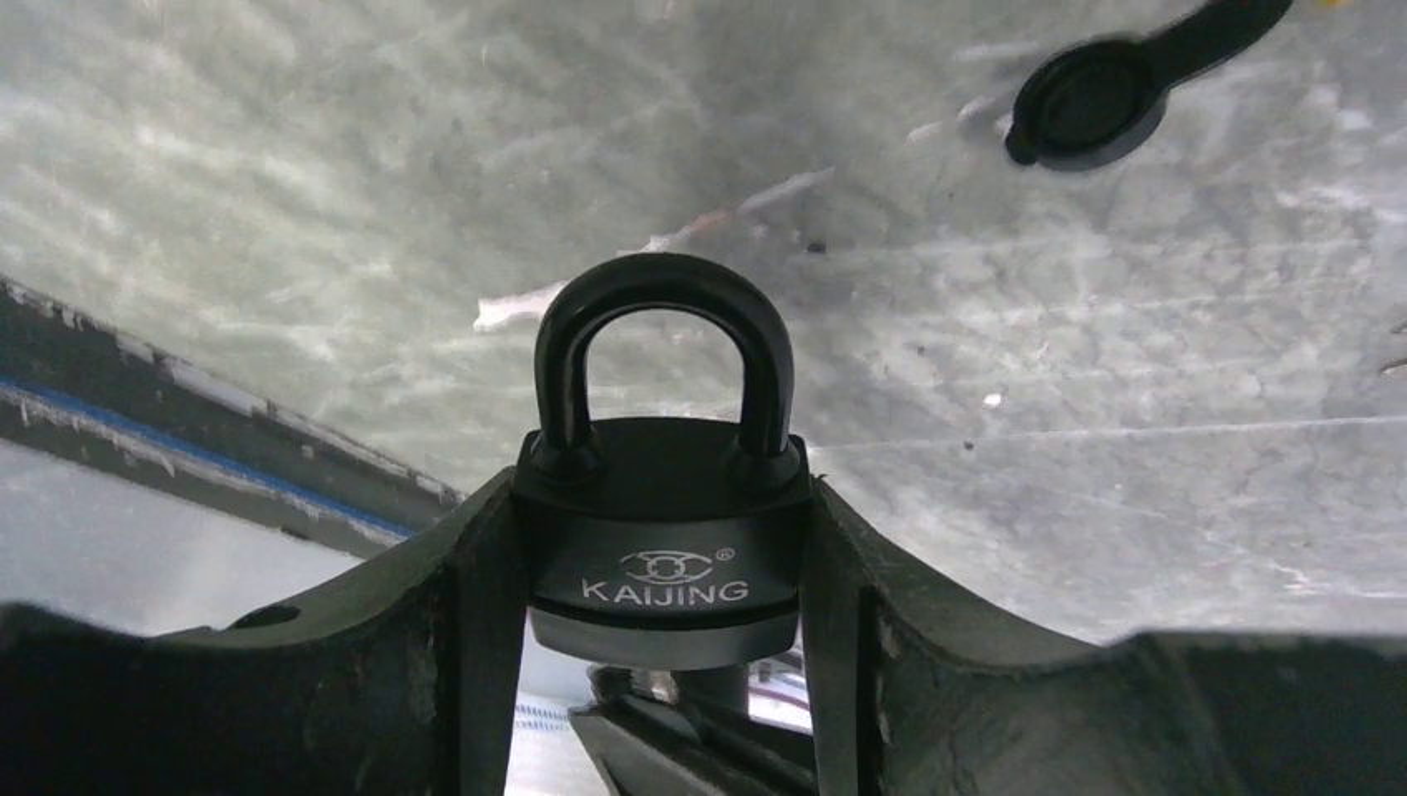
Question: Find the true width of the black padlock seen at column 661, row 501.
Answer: My estimate is 5.2 cm.

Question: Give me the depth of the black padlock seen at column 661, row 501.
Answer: It's 12.3 cm away.

